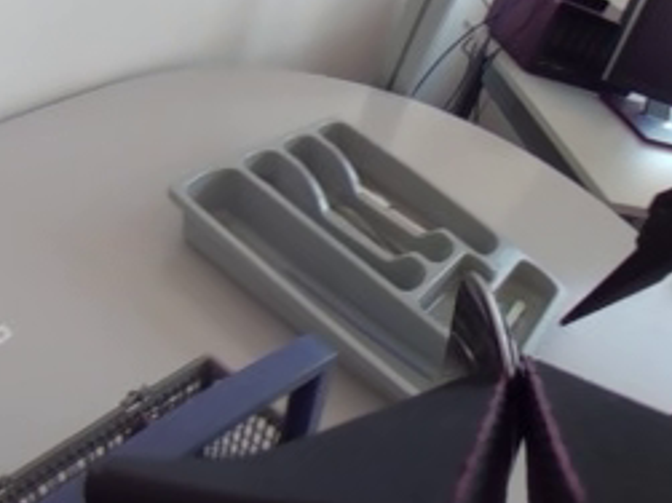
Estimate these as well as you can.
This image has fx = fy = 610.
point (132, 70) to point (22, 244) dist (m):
0.376
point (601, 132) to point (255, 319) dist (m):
0.981
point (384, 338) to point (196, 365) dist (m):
0.255
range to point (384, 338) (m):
0.573
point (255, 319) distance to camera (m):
0.553
